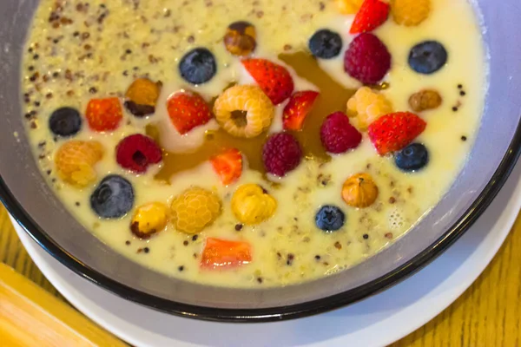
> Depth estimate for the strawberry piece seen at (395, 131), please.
About 31.9 centimeters
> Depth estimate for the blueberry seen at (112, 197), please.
About 32.5 centimeters
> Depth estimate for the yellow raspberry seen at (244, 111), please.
About 32.7 centimeters
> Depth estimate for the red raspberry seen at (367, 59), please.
About 32.7 centimeters
